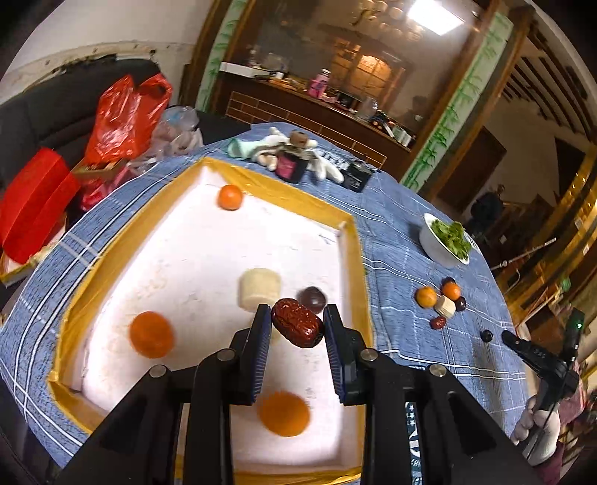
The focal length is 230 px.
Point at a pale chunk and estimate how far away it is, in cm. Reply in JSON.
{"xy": [259, 288], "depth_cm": 18.8}
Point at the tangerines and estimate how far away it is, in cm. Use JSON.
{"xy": [152, 334], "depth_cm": 12.6}
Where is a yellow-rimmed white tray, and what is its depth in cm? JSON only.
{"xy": [347, 238], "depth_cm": 30.7}
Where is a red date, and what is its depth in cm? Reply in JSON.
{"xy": [297, 322], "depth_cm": 10.9}
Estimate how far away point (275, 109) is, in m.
1.070
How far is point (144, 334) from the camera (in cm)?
12.2
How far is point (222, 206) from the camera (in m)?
0.272
